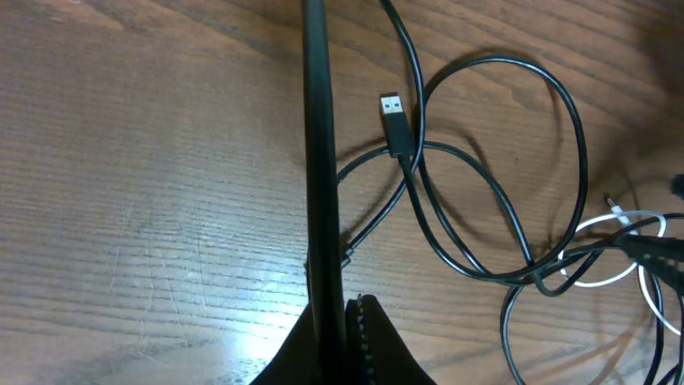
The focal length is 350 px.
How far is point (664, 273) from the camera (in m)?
0.205
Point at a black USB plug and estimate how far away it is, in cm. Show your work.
Pixel: (395, 121)
Endpoints: (390, 94), (403, 158)
Size in pixels = √((403 - 390)² + (158 - 94)²) = 65 px
Real size ≈ 4.1 cm
Distance = focal length × real size / size in pixels = 350 × 4.1 / 65 = 22.1 cm
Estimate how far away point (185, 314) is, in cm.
21.9
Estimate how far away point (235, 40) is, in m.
0.196
